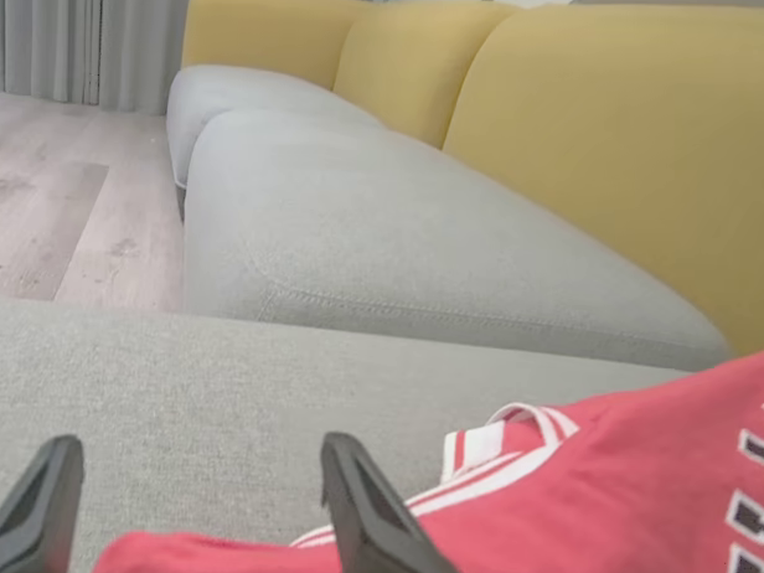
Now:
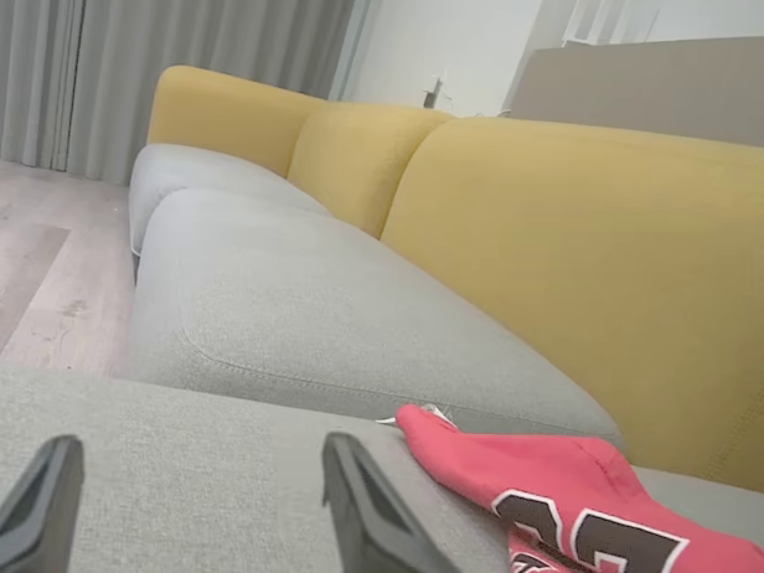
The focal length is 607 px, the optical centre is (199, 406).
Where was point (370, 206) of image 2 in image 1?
[429, 114]
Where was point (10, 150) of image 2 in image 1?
[40, 87]
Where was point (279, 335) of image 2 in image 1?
[356, 259]
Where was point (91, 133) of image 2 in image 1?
[121, 61]
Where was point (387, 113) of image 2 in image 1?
[443, 10]
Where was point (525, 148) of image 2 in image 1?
[610, 35]
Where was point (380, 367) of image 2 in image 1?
[467, 288]
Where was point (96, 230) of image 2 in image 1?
[135, 164]
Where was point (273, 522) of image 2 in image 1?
[399, 462]
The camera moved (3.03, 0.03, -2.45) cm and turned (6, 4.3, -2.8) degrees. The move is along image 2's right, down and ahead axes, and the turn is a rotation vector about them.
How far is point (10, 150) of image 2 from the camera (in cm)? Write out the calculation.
In image 1: (40, 87)
Lens distortion: small
Corrected for the turn = (40, 87) rotated by (-6, -4.3, 2.8) degrees = (13, 150)
Shift in x = 13 - 10 = 3 px, too small to triangulate
Depth ≈ 343.9 cm
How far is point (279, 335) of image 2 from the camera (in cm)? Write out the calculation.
In image 1: (356, 259)
Lens distortion: small
Corrected for the turn = (356, 259) rotated by (-6, -4.3, 2.8) degrees = (311, 333)
Shift in x = 311 - 279 = 32 px
Pixels from centre = 311 - 199 = 112 px
Depth = (focal length * move right - pixels from centre * move ahead) / shift = (607 * 3.03 - 112 * (-2.45)) / 32 = (1839.21 - (-274.4)) / 32 = 2113.61 / 32 = 66.1 cm
